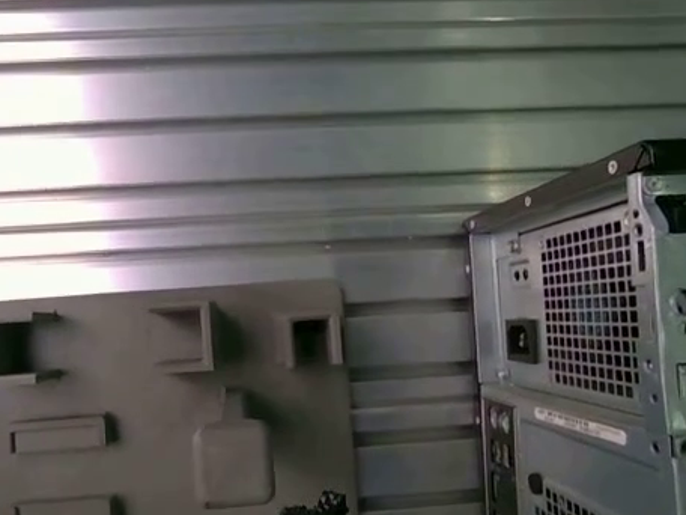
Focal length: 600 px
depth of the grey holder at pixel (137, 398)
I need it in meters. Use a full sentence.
Seen from the camera, the grey holder at pixel (137, 398) lies at a depth of 0.351 m.
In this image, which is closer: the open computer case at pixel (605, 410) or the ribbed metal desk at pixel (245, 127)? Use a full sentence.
Looking at the open computer case at pixel (605, 410) and the ribbed metal desk at pixel (245, 127), what sits nearer the lens is the open computer case.
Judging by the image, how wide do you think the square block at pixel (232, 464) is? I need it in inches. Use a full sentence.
The width of the square block at pixel (232, 464) is 1.1 in.
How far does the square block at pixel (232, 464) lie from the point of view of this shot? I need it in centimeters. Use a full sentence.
Seen from the camera, the square block at pixel (232, 464) lies at a depth of 21.6 cm.
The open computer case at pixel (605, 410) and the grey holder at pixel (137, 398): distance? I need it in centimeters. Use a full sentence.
Taking depth into account, the open computer case at pixel (605, 410) and the grey holder at pixel (137, 398) are 24.2 cm apart.
